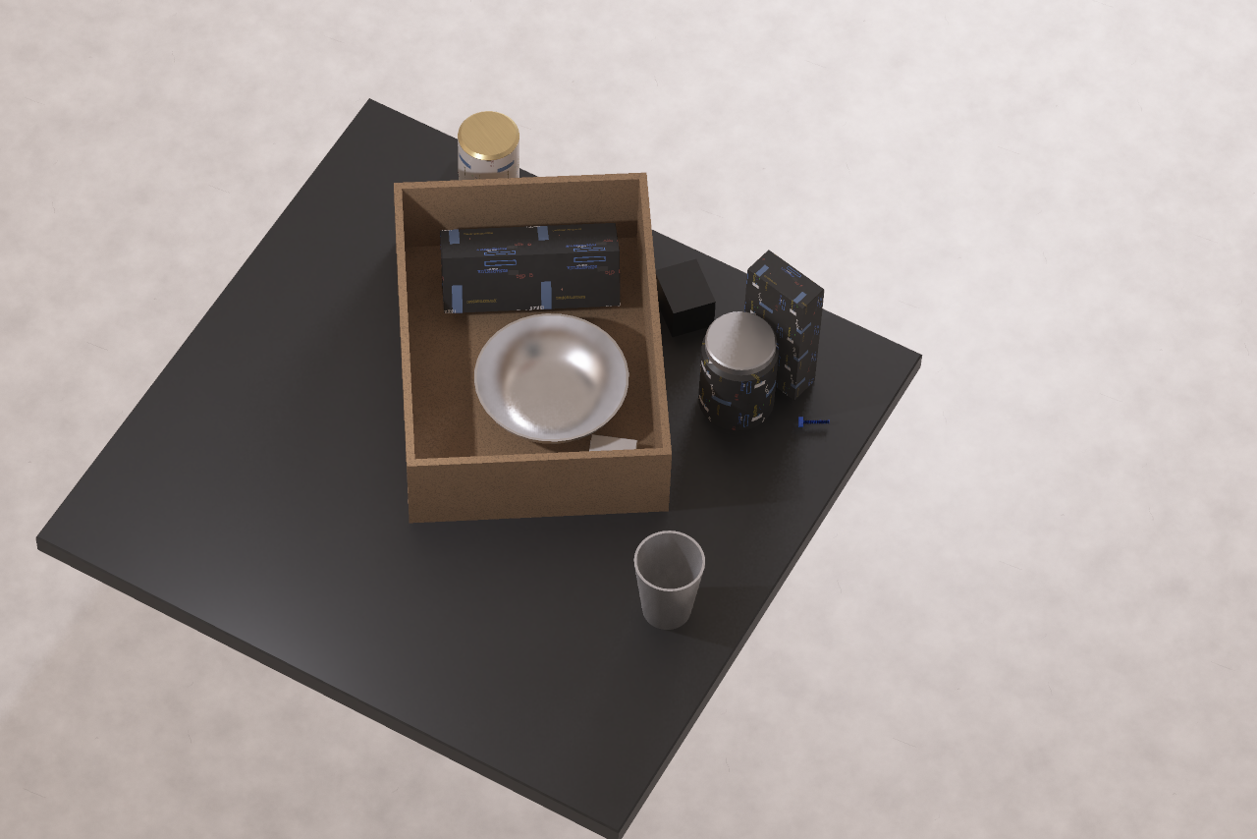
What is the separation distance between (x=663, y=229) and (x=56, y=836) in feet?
4.268

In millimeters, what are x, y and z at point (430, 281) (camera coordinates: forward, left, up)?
(4995, 237, 165)

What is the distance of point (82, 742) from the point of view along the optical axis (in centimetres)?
563.4

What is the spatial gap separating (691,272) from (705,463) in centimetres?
24.3

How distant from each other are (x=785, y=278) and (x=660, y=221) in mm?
1370

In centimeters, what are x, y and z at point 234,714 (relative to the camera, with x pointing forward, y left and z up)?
(566.3, 53.5, -40.1)

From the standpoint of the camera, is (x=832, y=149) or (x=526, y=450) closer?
(x=526, y=450)

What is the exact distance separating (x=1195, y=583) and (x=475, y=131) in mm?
1400

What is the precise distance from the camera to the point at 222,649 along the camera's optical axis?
18.762ft

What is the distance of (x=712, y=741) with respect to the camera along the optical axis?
5.657 meters

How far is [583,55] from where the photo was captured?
20.699ft

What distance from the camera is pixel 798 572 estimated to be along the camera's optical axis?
5809 millimetres

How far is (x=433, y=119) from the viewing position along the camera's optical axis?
6.235 meters

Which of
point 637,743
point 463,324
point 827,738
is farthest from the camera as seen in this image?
point 827,738

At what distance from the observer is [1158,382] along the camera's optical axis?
236.25 inches

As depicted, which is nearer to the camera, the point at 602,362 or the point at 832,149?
the point at 602,362

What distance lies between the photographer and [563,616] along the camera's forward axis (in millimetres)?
4744
